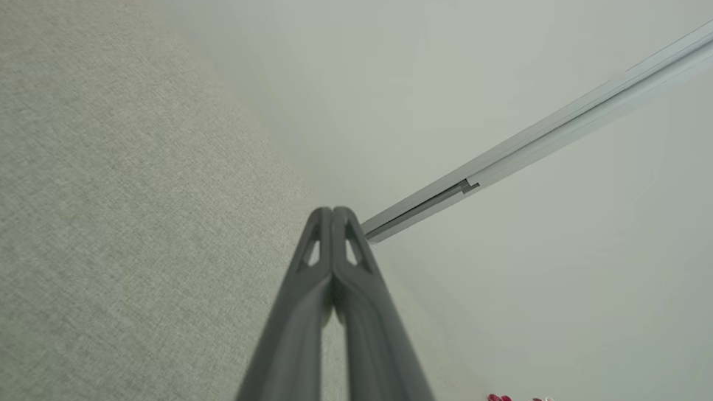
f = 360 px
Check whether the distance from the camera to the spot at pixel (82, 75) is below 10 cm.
no
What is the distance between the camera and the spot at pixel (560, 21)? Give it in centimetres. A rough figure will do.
approx. 59 cm
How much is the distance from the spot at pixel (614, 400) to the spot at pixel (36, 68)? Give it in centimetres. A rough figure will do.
approx. 128 cm
